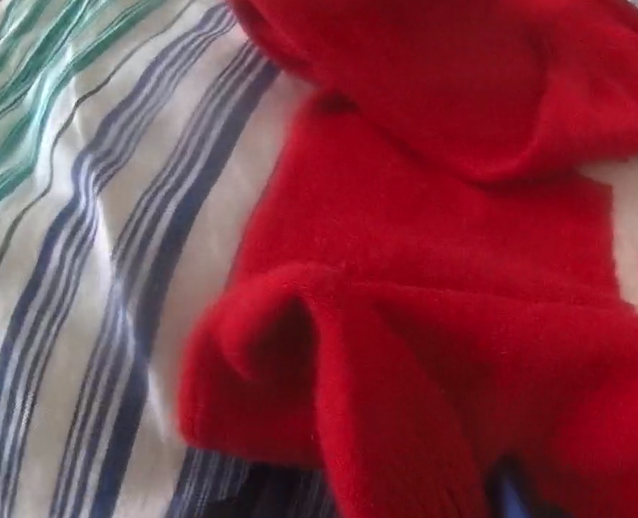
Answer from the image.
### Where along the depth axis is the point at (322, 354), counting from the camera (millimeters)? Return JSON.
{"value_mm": 78}

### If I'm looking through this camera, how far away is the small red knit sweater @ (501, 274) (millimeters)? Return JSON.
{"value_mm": 120}

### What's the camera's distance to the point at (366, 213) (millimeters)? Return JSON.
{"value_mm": 127}

